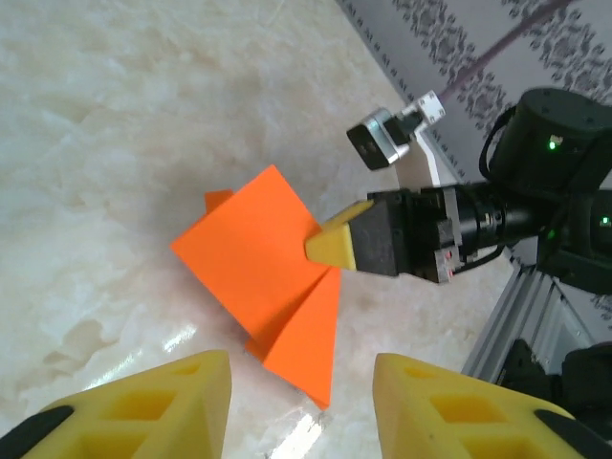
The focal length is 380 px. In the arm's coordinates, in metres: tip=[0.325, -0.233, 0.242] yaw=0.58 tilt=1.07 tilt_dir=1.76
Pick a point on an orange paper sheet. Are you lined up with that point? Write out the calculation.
Orange paper sheet: at (243, 251)
Where the gripper would land if lowered vertically: (112, 407)
Offset right in the picture ≈ 0.042 m
Offset up in the picture ≈ 0.095 m
Picture right, in the arm's axes = (cos(yaw), sin(yaw)) = (cos(0.58), sin(0.58)) = (0.836, 0.548)
Picture up, in the arm's axes = (-sin(yaw), cos(yaw)) = (-0.548, 0.836)
Move = offset right · picture right + offset up · picture up = 0.042 · (0.836, 0.548) + 0.095 · (-0.548, 0.836) = (-0.017, 0.102) m
Target = tip + move = (0.325, -0.233) + (-0.017, 0.102) = (0.308, -0.131) m
Distance to move = √((-0.017)² + 0.102²) = 0.103 m
Lined up (within 0.02 m)? 0.103 ≥ 0.02, so no
